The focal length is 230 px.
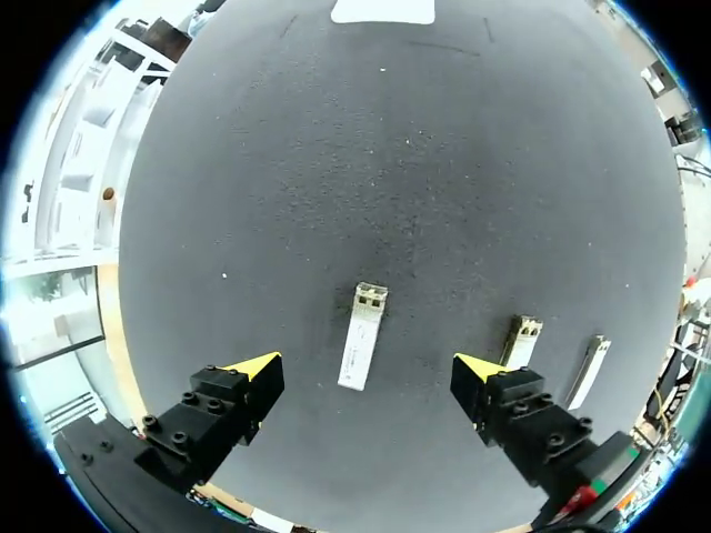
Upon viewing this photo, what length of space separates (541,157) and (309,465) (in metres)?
0.268

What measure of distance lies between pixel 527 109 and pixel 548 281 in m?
0.108

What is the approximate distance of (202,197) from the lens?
12.7 cm

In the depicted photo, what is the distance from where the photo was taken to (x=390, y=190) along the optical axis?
11.1 centimetres

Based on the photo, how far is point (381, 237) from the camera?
113 millimetres

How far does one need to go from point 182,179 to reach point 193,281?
8.1 cm

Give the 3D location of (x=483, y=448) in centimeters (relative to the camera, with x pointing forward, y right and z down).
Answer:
(11.4, 8.3, 12.5)

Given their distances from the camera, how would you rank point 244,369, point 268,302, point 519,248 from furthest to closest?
1. point 268,302
2. point 519,248
3. point 244,369

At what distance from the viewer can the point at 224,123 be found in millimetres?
121

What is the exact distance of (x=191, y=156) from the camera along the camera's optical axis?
12.7 cm

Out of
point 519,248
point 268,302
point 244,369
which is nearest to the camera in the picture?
point 244,369

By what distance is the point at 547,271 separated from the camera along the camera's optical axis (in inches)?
4.01

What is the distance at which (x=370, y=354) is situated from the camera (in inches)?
4.42

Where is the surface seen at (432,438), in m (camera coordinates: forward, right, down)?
(0.118, 0.043, 0.107)

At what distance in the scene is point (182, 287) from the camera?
135 millimetres

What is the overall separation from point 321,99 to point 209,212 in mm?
102

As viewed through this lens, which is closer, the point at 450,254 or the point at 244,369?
the point at 244,369

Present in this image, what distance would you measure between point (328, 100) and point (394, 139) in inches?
1.95

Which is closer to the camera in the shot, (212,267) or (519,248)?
(519,248)

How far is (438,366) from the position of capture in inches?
4.50

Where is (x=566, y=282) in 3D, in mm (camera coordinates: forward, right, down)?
(100, 117, 6)

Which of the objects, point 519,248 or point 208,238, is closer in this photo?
point 519,248

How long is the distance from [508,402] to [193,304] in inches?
7.38
